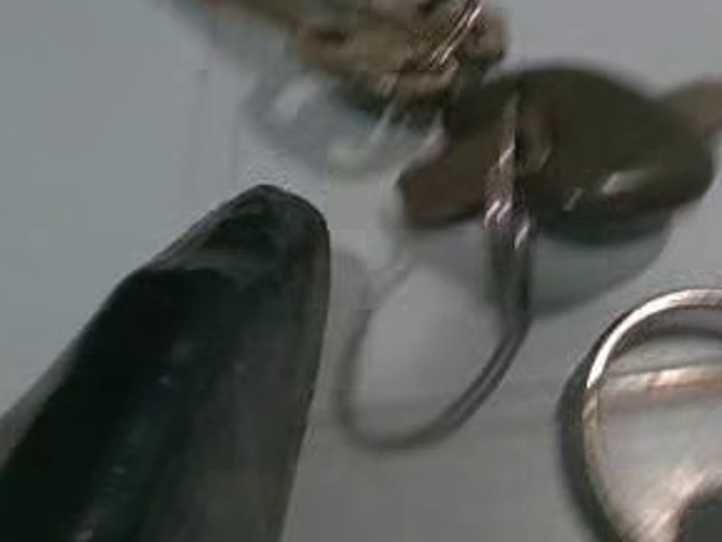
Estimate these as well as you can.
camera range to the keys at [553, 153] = 0.136 m
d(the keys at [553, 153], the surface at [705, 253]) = 0.025 m
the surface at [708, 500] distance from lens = 0.114 m
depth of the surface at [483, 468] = 0.114 m
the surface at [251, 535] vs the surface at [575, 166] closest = the surface at [251, 535]
